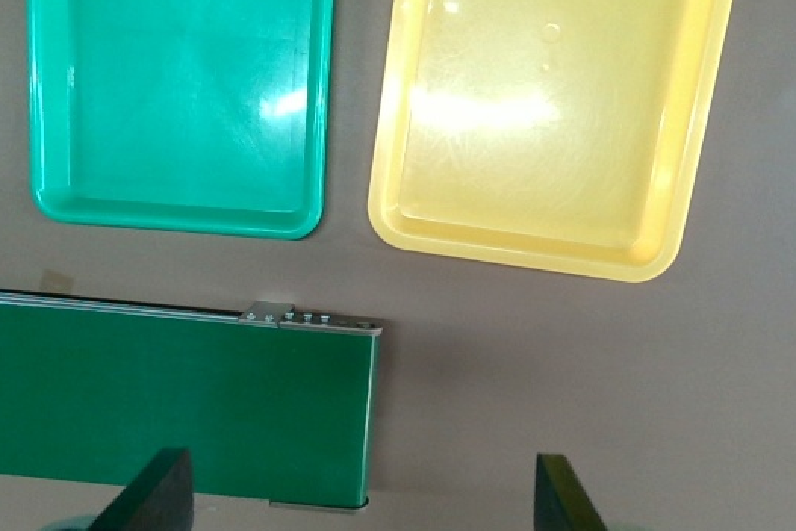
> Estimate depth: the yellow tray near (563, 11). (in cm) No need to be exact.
It's 49 cm away.
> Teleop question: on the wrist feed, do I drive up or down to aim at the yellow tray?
Head up to aim at the yellow tray.
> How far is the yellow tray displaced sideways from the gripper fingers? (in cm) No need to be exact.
From here, 14 cm to the right.
